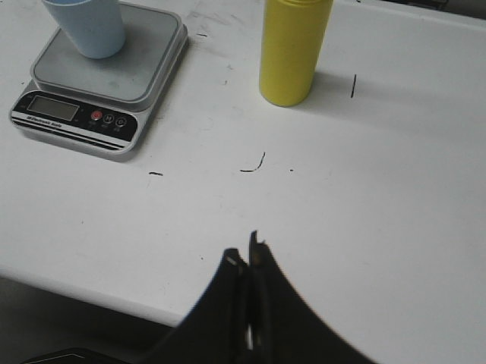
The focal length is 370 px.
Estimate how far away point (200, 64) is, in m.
0.477
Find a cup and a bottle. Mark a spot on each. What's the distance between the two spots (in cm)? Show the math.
Cup: pixel (86, 27), depth ≈ 37.7 cm
Bottle: pixel (291, 48), depth ≈ 36.3 cm
Gap in the image plane ≈ 20.4 cm
Depth gap = 37.7 - 36.3 = 1.4 cm
Total distance = √(gap in the image plane² + depth gap²) = √(20.4² + 1.4²) = 20.4 cm
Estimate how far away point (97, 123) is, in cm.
40.9
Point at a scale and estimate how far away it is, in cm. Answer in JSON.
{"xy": [102, 75], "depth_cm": 42.0}
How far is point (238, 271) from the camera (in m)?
0.095
